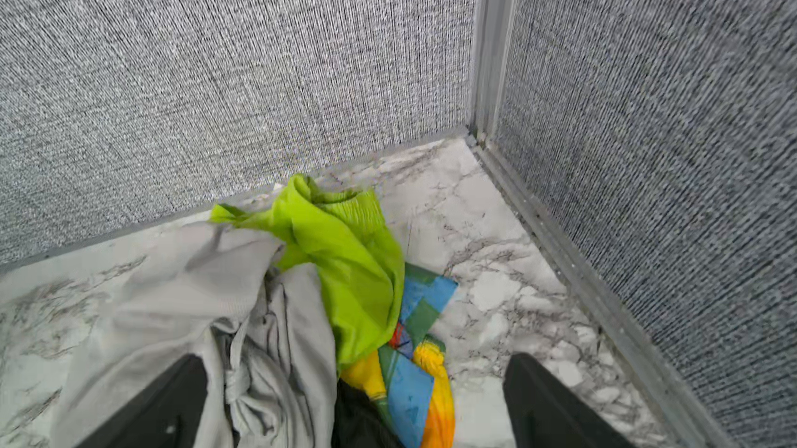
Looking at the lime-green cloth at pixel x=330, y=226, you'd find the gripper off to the right in this shot.
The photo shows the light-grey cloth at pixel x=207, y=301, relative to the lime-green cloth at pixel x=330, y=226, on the left.
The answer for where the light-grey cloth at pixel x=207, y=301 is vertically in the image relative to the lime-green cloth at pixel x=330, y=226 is down.
